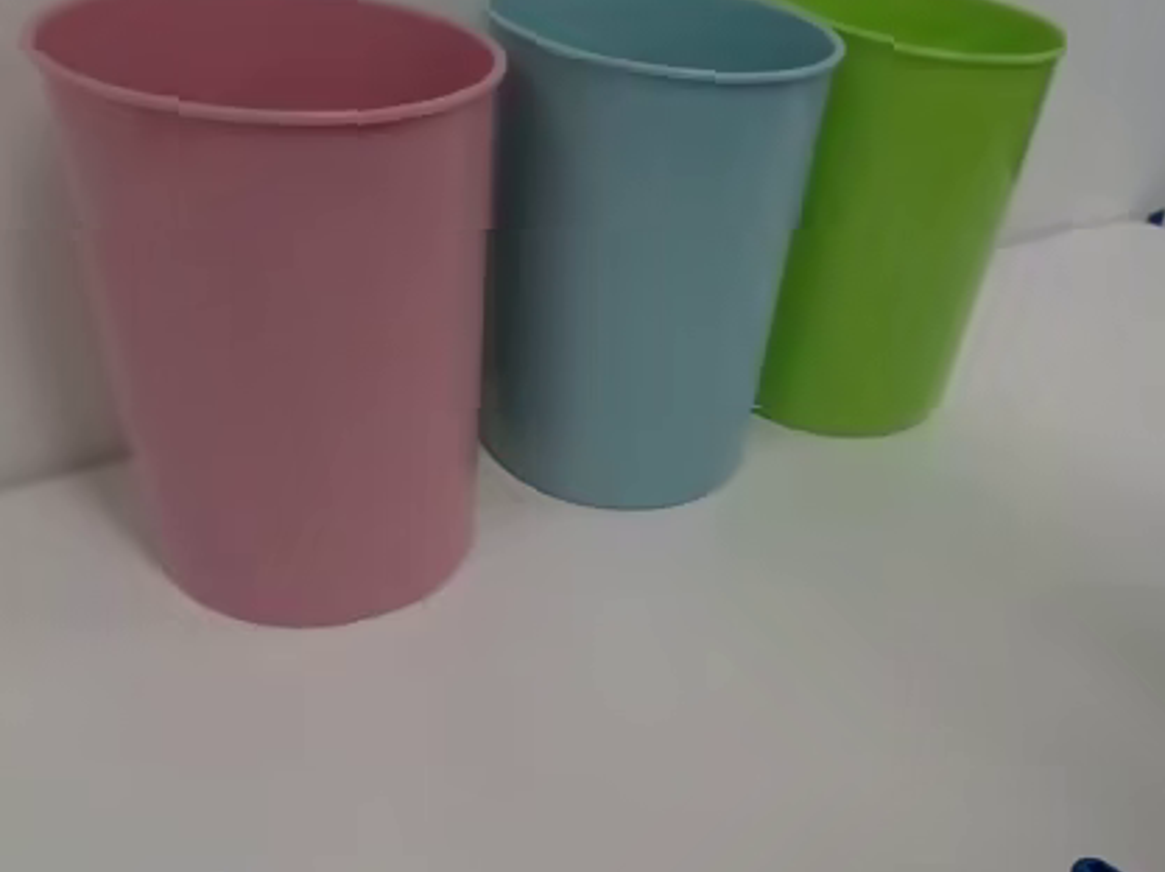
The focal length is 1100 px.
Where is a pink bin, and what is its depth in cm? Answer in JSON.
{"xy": [280, 308], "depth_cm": 38.6}
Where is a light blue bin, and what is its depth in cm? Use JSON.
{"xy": [652, 252], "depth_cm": 48.8}
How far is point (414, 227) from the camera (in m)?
0.39
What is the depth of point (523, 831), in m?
0.41
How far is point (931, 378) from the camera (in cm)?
65.9
